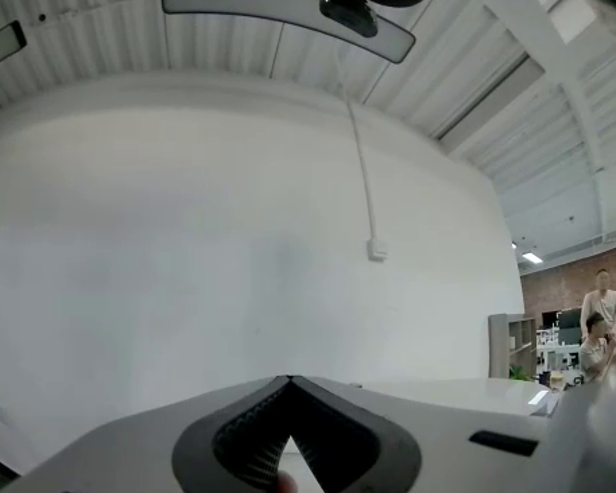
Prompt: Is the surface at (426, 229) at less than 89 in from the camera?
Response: yes

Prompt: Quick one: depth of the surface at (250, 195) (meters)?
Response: about 0.827 m

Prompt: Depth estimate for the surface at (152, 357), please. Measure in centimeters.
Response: about 49.2 cm

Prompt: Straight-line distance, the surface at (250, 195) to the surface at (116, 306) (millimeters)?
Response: about 663 mm

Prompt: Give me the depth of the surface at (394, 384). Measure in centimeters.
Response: about 73.2 cm

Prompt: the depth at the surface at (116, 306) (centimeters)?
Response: about 50.5 cm

